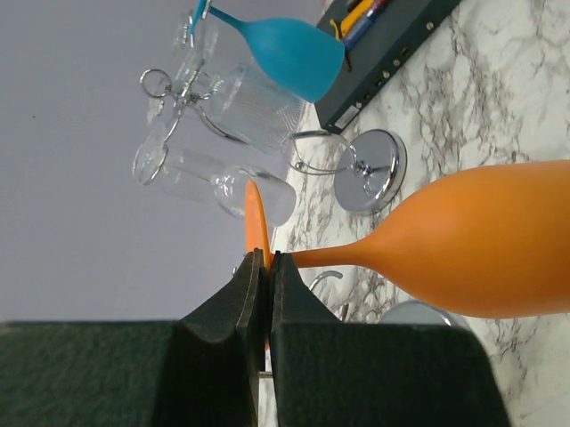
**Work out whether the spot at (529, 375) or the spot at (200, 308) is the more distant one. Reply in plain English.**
The spot at (529, 375) is further.

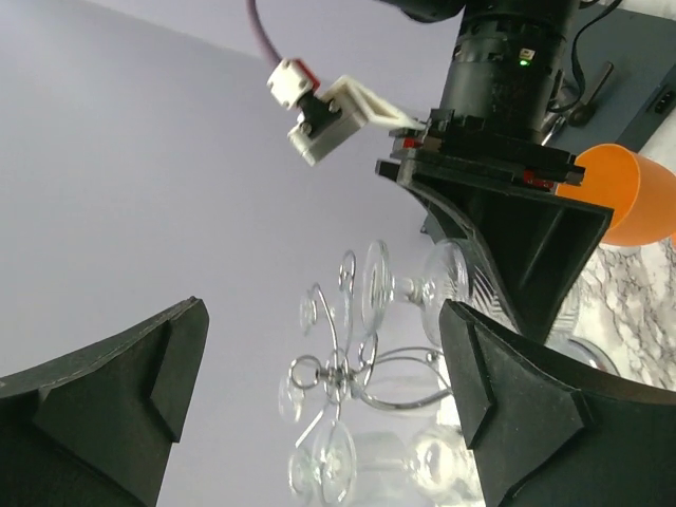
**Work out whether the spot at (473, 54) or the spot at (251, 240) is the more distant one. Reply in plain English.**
The spot at (251, 240) is further.

